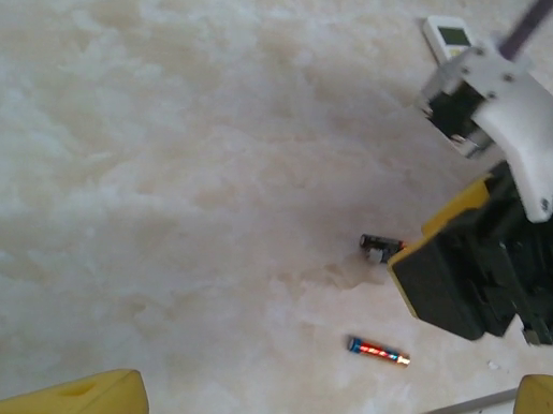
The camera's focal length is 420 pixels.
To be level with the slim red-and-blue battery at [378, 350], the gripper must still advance 151 mm.
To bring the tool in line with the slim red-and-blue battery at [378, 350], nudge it right.
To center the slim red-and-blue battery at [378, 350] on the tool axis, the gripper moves 32 mm to the right and 118 mm down.
